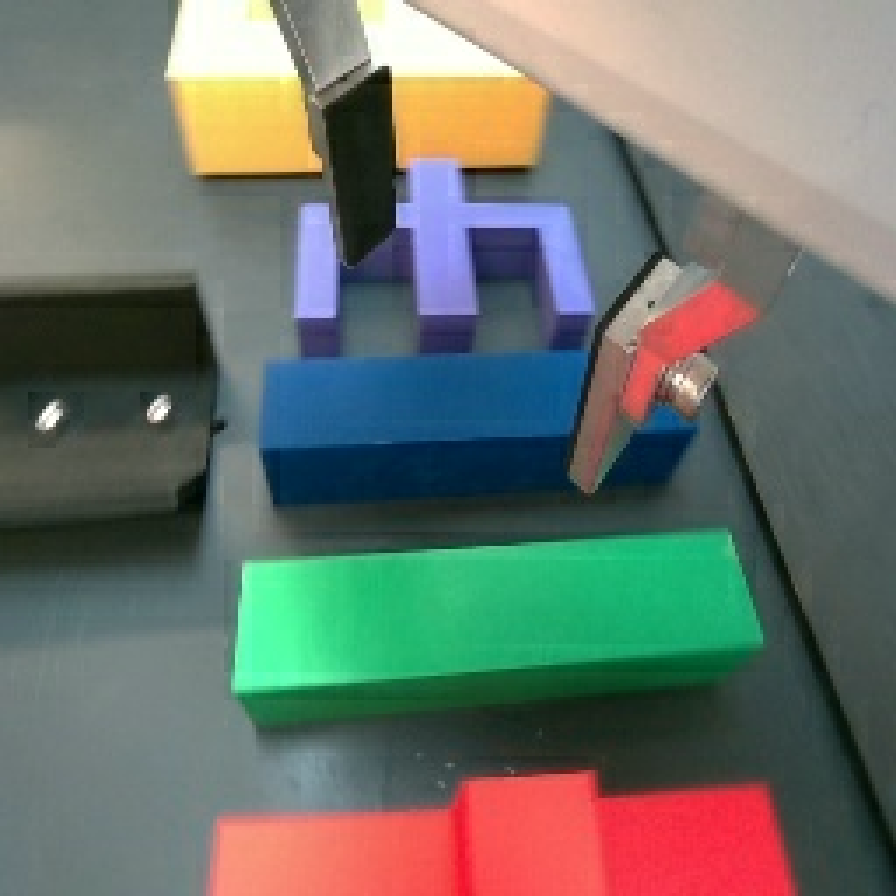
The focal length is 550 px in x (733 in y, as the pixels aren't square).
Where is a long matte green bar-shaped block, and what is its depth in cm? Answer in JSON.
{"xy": [320, 638], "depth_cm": 19.7}
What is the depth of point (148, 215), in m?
0.338
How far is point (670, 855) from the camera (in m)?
0.148
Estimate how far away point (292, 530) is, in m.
0.256
